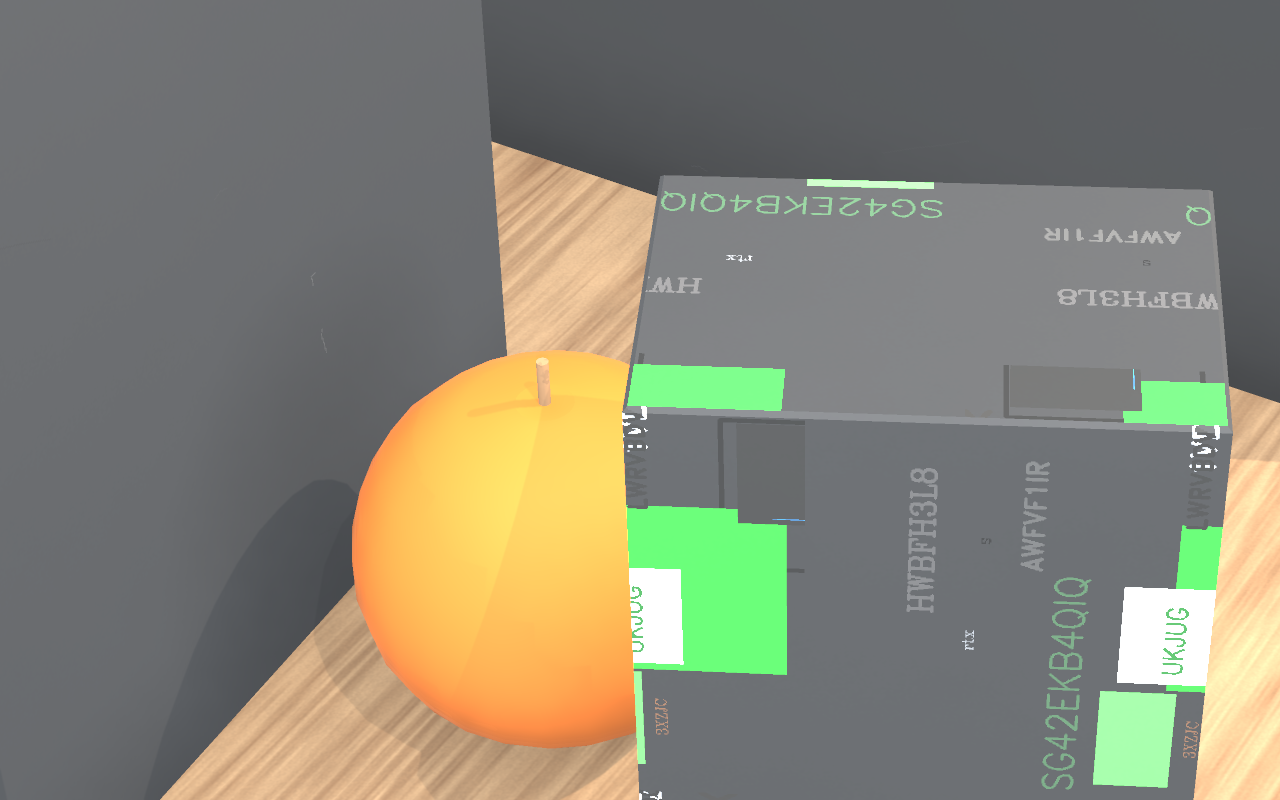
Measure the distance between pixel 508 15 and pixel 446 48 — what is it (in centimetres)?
16.2

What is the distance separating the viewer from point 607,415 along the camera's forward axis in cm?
62.2

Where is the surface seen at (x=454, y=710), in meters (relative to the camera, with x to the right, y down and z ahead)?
(-0.037, 0.062, 0.629)

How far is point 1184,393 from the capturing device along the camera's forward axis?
48.0 centimetres

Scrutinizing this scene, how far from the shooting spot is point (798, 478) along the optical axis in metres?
0.487

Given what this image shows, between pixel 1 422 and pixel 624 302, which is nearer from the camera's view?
pixel 1 422

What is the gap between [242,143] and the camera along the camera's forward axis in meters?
0.606

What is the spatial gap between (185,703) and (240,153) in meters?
0.118

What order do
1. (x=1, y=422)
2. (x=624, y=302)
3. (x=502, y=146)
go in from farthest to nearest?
(x=502, y=146), (x=624, y=302), (x=1, y=422)

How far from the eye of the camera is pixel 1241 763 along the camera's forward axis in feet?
2.119

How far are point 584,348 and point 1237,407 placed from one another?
15.7cm

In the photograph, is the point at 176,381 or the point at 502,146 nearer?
the point at 176,381

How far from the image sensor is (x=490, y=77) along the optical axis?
845 millimetres

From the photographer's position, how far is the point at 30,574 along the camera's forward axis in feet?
1.908

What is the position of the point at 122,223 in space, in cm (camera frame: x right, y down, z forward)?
(-9.5, -3.2, 57.7)

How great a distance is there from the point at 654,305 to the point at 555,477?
0.374 ft

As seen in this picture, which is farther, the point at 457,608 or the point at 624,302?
the point at 624,302

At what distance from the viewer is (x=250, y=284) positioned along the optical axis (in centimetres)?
62.4

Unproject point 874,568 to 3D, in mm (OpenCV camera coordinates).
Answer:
(37, 27, 497)

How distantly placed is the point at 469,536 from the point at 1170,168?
8.59 inches

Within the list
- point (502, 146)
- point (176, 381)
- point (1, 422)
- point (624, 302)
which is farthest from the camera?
point (502, 146)

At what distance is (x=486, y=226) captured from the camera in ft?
2.324
